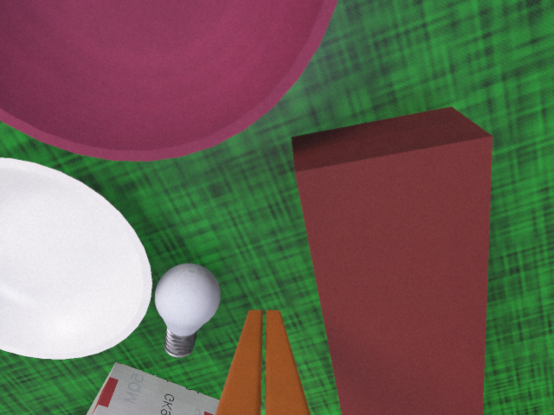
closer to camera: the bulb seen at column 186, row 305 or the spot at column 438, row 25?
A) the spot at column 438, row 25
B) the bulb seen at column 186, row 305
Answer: A
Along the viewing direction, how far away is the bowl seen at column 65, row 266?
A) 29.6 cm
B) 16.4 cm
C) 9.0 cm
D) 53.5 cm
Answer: B
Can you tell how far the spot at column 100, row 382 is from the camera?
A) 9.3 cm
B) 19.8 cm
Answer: B
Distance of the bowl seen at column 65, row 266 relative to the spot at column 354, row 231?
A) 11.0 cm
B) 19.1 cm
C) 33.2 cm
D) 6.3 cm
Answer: A
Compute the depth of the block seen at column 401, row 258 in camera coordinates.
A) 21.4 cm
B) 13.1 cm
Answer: B
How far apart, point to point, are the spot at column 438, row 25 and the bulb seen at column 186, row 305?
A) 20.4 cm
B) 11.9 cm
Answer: B
